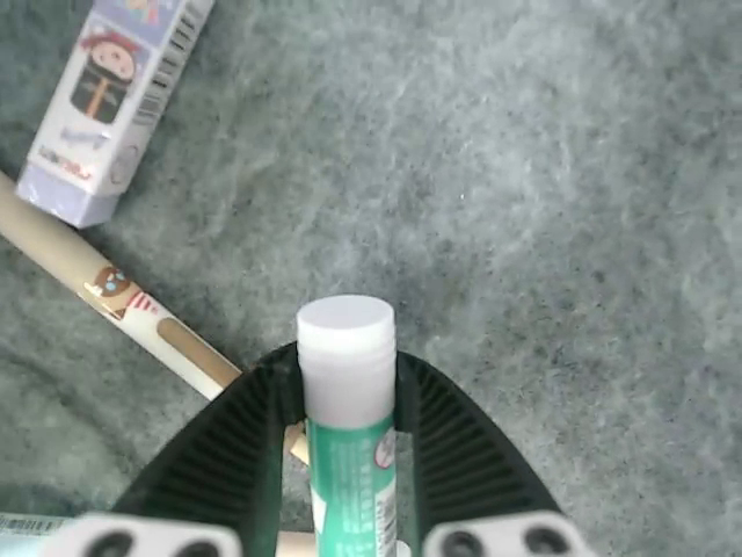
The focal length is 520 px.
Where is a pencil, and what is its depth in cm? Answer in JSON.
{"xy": [128, 308], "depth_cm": 13.0}
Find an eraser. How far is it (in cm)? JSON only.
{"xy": [110, 110], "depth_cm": 11.4}
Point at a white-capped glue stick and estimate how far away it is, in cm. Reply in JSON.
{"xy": [347, 341], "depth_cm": 10.9}
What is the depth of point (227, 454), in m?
0.09
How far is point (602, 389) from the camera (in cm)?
15.1
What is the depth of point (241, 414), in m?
0.10
